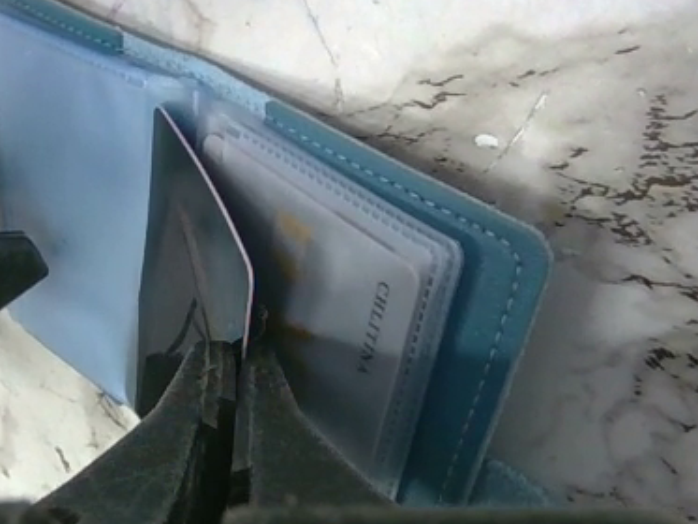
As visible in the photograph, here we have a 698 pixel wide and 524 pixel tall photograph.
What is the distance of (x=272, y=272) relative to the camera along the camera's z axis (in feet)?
0.49

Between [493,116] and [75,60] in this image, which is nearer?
[493,116]

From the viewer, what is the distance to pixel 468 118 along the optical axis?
127 millimetres

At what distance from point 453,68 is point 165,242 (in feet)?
0.24

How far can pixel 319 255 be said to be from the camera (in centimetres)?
13.9

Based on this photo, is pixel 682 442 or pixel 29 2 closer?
pixel 682 442

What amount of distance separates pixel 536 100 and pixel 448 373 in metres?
0.04

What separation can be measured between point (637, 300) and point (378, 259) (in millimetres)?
38

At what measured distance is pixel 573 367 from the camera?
13.0 cm

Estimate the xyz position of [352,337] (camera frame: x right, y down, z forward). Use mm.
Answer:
(0, 13, 139)

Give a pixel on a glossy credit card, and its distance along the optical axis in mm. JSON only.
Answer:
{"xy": [195, 274], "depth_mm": 162}

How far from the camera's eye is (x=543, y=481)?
141 millimetres

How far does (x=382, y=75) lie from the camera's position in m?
0.13

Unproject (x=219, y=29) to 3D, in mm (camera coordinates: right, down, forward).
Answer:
(-25, -44, 152)

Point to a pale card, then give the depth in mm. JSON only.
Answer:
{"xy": [350, 309], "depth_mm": 137}

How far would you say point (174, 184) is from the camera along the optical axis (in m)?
0.16

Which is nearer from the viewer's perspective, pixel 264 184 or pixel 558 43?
pixel 558 43

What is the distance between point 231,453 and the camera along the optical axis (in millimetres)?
96
